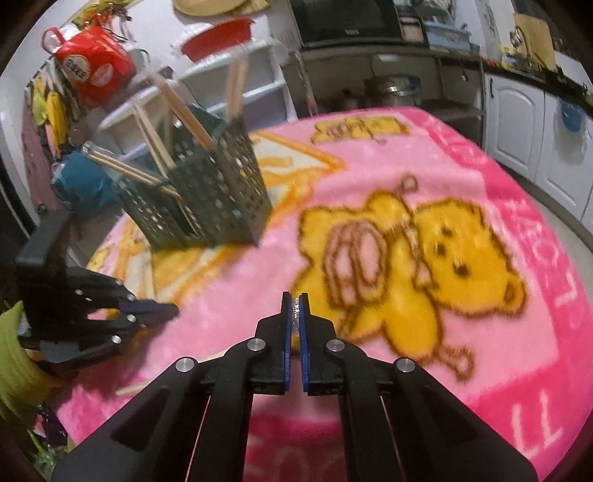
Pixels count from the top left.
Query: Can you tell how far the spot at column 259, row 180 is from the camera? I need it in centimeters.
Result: 24.7
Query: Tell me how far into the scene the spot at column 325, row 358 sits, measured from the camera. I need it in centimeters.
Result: 7.6
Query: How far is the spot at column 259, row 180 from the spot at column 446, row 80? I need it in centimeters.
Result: 168.2
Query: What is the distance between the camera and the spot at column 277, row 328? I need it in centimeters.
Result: 9.3
